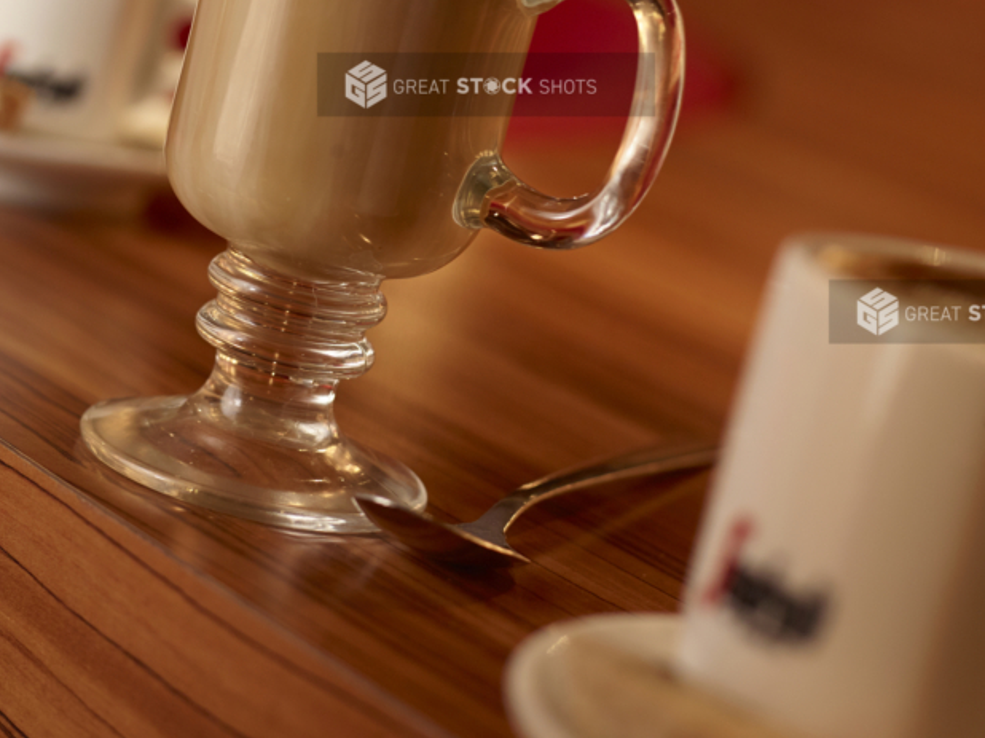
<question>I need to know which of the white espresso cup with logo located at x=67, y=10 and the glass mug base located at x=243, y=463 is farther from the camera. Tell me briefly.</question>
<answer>I think the white espresso cup with logo.</answer>
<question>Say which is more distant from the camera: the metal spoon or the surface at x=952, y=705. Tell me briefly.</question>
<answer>It's the metal spoon.</answer>
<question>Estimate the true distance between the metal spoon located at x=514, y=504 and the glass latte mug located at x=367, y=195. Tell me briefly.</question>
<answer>approx 0.066m</answer>
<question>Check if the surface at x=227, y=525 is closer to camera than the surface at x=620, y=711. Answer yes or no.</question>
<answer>no</answer>
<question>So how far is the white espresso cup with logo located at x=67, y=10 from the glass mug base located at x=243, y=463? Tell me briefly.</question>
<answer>Roughly 0.242m.</answer>
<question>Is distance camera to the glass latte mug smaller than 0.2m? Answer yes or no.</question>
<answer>no</answer>
